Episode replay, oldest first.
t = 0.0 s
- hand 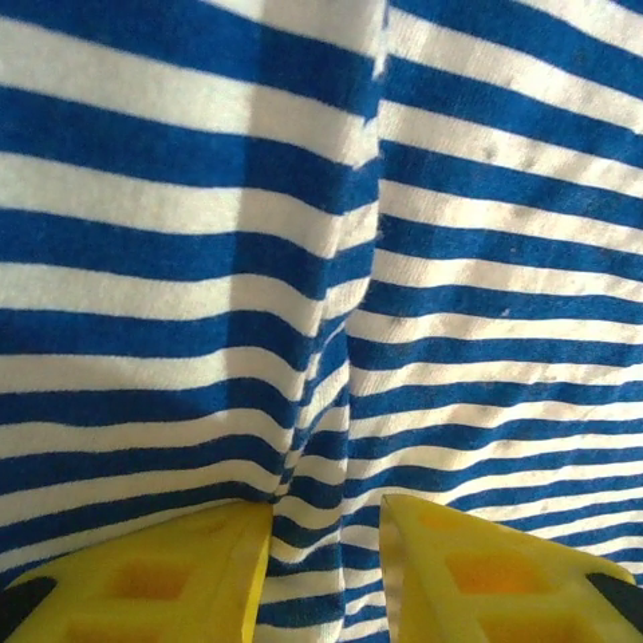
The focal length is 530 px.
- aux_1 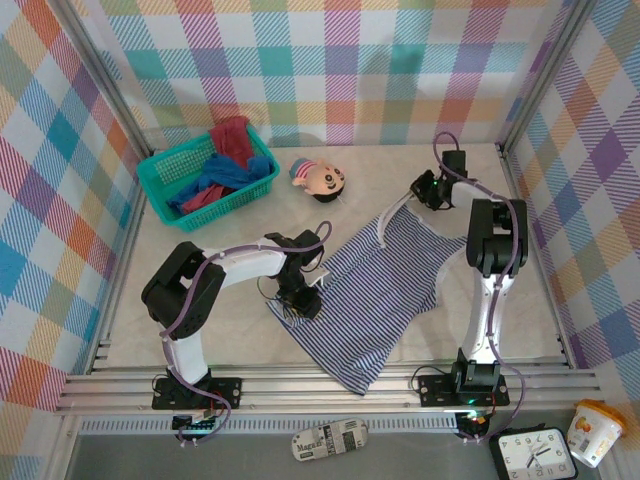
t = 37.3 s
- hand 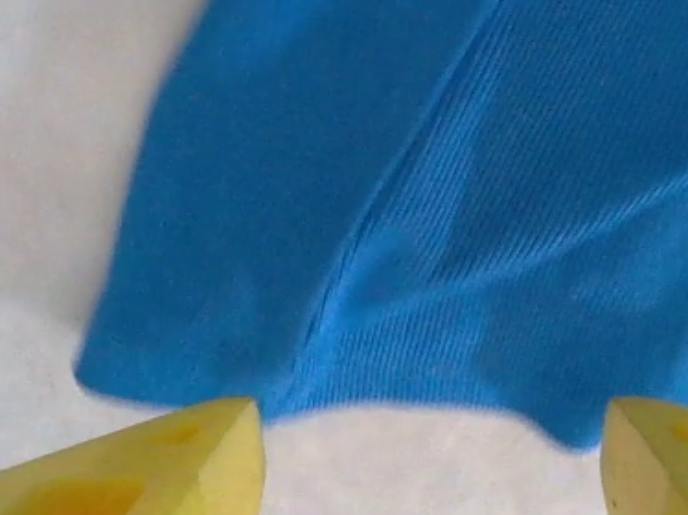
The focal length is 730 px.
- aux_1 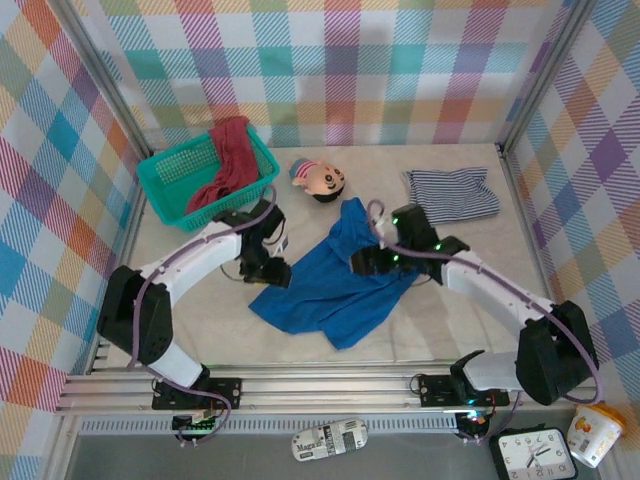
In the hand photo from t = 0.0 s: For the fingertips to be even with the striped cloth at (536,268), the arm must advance 1.4 centimetres.
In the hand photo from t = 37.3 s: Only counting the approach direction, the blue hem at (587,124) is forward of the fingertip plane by 7.5 centimetres.
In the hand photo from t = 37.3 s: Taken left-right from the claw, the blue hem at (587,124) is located 3.4 centimetres right.
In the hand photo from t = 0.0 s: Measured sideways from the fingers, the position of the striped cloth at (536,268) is 3.6 centimetres right.
